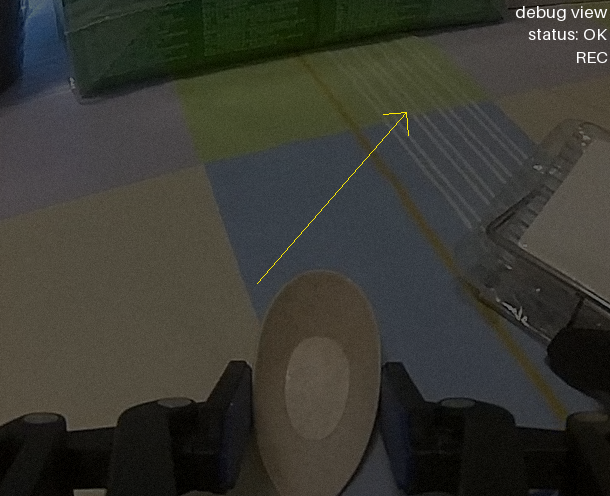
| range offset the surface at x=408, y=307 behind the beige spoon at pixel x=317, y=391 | 3.9 centimeters |
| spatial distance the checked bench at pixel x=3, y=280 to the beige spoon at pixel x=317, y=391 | 12.5 centimeters |
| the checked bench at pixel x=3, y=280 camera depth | 20.4 centimeters |
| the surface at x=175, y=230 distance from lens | 22.3 centimeters |
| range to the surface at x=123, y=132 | 27.0 centimeters |
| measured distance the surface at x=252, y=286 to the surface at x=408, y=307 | 5.2 centimeters |
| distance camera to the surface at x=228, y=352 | 18.3 centimeters |
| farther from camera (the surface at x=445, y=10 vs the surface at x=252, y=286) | the surface at x=445, y=10 |
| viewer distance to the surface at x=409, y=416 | 11.0 centimeters |
